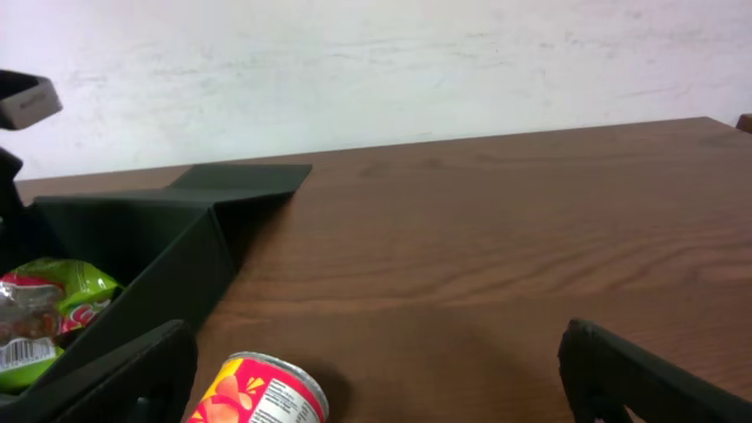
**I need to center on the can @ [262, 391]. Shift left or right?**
left

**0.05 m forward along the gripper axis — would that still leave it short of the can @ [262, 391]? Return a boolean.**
true

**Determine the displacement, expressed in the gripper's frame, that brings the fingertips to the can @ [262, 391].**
0.055 m left, 0.090 m down and 0.063 m forward

